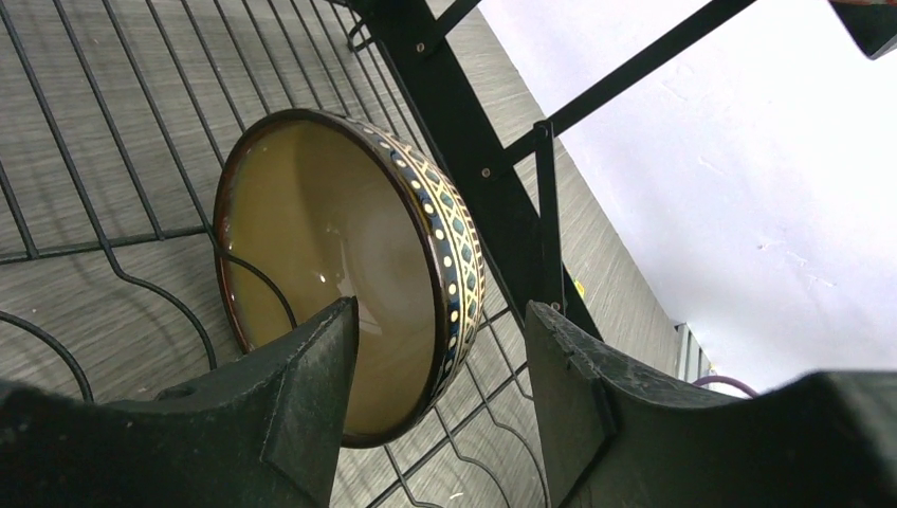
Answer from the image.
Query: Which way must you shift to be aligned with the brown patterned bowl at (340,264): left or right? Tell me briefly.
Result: Confirmed: left.
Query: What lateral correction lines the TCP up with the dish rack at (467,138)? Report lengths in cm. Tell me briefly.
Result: From here, 1.5 cm to the right.
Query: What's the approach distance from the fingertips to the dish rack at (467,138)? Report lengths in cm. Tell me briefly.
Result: Estimated 17.1 cm.
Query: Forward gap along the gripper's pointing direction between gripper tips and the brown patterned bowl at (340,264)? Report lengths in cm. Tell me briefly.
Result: Estimated 3.5 cm.
